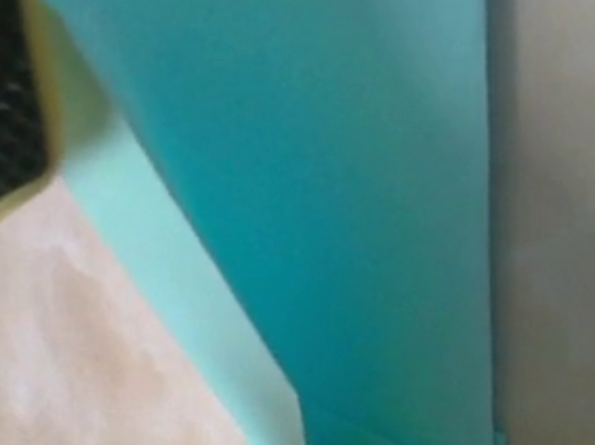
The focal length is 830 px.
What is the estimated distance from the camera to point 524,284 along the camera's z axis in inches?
2.87

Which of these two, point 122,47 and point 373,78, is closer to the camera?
point 373,78

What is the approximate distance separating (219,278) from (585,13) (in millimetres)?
54

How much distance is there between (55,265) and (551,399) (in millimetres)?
87

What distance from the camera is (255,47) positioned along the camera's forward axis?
0.301 feet

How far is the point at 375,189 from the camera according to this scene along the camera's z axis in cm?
8.3

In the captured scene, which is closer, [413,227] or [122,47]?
[413,227]

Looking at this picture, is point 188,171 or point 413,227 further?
point 188,171

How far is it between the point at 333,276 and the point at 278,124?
0.018 metres

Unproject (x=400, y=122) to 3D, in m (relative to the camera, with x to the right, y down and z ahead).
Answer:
(0.010, -0.010, 0.080)

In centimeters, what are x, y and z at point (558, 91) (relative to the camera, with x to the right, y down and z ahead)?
(2.1, -1.1, 6.8)

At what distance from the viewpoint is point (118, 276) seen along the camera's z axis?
0.395 feet

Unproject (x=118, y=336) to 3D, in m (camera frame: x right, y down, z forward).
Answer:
(-0.026, 0.017, 0.122)

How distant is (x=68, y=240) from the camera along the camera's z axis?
129 mm

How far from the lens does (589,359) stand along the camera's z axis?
0.069 meters

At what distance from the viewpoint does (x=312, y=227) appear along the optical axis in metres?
0.090

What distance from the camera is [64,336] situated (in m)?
0.135

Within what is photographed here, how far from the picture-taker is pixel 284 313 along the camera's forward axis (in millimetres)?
94
